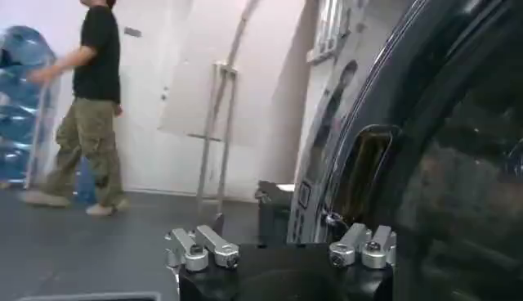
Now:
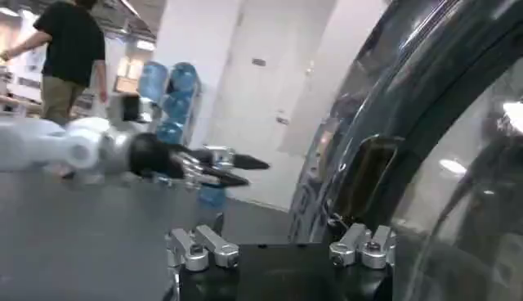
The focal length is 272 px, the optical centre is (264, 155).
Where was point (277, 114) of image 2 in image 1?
[162, 92]
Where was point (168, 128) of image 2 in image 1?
[11, 115]
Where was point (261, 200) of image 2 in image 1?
[154, 187]
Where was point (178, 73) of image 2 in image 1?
[15, 40]
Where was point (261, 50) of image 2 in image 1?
[137, 18]
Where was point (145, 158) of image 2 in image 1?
out of view
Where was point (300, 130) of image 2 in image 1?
[180, 105]
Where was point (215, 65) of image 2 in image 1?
[73, 32]
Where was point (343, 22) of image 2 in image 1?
out of view
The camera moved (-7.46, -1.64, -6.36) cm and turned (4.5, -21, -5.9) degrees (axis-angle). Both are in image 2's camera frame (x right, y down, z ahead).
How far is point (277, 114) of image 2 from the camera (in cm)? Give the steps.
In image 1: (162, 92)
Lens distortion: small
With the camera's turn undone = (162, 92) rotated by (-4.5, 21, 5.9) degrees = (272, 113)
Parallax in x = 272 − 277 = -5 px, too small to triangulate
Depth ≈ 326.7 cm
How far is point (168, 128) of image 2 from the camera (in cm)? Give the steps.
In image 1: (11, 115)
Lens distortion: small
With the camera's turn undone = (11, 115) rotated by (-4.5, 21, 5.9) degrees = (159, 127)
Parallax in x = 159 − 168 = -9 px, too small to triangulate
Depth ≈ 274.2 cm
